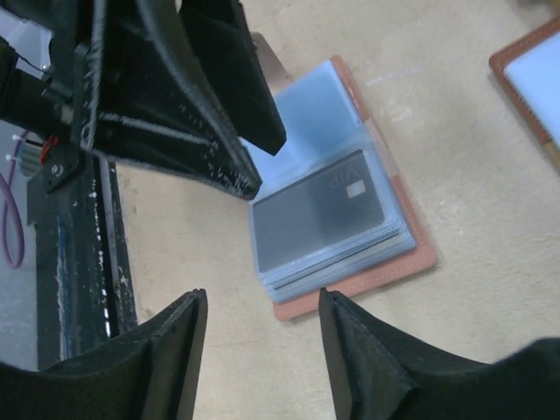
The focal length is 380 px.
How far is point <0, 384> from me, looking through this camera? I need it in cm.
3.7 centimetres

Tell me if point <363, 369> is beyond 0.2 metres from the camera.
no

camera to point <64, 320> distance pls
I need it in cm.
36.9 centimetres

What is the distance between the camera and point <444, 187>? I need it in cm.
21.8 centimetres

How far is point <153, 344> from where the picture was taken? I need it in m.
0.085 metres

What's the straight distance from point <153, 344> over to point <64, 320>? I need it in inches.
13.8 inches

